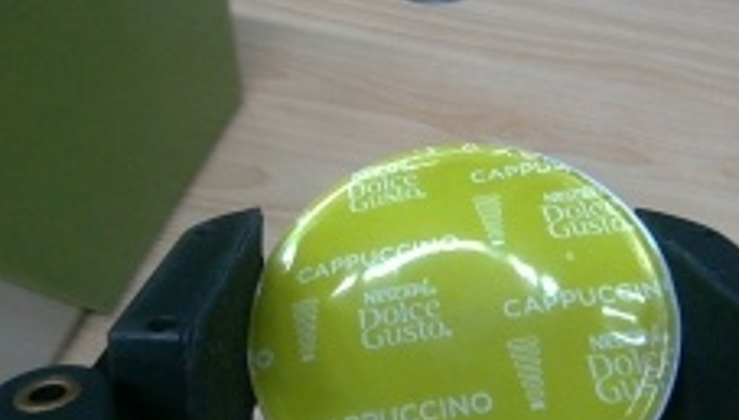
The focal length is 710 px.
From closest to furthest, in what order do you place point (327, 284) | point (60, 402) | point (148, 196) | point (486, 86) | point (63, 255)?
point (60, 402)
point (327, 284)
point (63, 255)
point (148, 196)
point (486, 86)

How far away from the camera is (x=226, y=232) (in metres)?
0.092

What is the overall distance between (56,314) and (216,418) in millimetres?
160

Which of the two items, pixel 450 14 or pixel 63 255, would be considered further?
pixel 450 14

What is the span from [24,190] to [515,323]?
0.145 meters

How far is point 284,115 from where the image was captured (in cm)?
30.6

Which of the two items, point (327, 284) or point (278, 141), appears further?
point (278, 141)

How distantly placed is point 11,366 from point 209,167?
112 millimetres

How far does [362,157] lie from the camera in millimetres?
289

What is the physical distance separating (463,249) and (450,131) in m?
0.222

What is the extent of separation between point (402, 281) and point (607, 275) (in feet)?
0.077

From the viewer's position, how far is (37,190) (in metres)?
0.185

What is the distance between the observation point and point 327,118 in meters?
0.305

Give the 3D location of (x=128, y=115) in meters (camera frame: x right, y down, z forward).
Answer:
(-0.075, -0.029, 0.222)

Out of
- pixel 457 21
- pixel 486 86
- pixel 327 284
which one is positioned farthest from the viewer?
pixel 457 21

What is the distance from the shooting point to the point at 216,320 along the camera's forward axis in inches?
2.97

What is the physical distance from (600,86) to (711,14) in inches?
3.56

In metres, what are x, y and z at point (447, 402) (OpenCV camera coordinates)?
(0.009, 0.022, 0.079)

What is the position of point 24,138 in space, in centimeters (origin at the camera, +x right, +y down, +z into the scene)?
(-8.5, -1.8, 17.5)

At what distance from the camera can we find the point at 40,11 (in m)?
0.173

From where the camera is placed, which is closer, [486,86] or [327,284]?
[327,284]

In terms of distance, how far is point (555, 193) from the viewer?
8.4 centimetres

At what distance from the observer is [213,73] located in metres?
0.275
